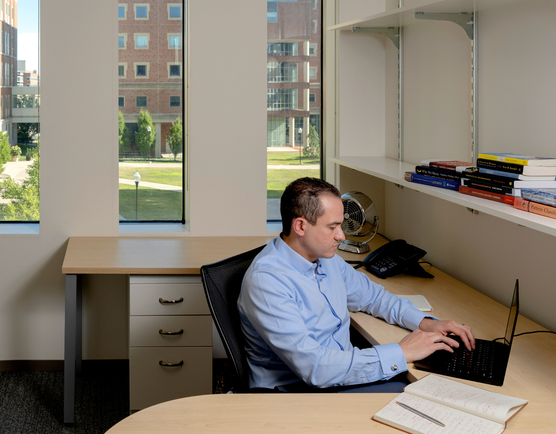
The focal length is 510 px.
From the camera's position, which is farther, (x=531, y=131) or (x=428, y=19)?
(x=428, y=19)

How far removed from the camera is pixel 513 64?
1.86 metres

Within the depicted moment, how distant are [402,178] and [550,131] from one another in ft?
1.96

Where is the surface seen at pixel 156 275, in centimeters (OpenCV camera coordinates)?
(-58, 28, 240)

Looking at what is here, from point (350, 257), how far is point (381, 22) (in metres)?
1.25

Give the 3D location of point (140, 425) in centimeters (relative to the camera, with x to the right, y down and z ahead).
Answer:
(-31, 47, 114)

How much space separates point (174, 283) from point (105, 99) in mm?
1253

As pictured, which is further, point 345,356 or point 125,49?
point 125,49

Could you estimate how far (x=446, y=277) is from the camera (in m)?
2.39

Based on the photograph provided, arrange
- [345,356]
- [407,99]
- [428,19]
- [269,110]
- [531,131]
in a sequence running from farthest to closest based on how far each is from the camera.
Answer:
1. [269,110]
2. [407,99]
3. [428,19]
4. [531,131]
5. [345,356]

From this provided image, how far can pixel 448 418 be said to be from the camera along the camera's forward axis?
1.15m

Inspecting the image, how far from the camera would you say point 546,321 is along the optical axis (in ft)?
5.84

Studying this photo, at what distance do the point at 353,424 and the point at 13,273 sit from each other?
255 cm

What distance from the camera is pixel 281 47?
3289mm

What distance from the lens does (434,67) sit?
249 centimetres

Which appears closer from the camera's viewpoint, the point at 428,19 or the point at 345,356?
the point at 345,356

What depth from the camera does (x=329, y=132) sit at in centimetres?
325

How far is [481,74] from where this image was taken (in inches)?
81.8

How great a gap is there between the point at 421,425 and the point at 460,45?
5.61 ft

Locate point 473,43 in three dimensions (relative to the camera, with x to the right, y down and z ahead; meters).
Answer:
(0.80, -0.71, 2.08)

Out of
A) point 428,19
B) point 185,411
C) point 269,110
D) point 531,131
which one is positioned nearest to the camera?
point 185,411

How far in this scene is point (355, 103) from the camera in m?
3.13

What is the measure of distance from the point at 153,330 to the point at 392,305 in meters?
1.19
